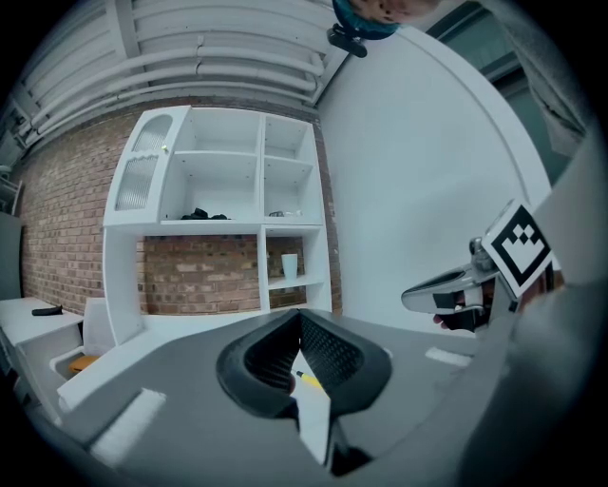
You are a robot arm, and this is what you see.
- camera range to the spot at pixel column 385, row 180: 67.9 centimeters
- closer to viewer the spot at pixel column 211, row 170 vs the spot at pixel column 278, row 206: the spot at pixel column 211, row 170
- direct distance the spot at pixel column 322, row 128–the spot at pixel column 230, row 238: 130.5 centimeters
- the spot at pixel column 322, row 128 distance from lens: 118.3 centimeters
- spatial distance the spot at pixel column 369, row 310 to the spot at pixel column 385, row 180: 78.1 centimeters
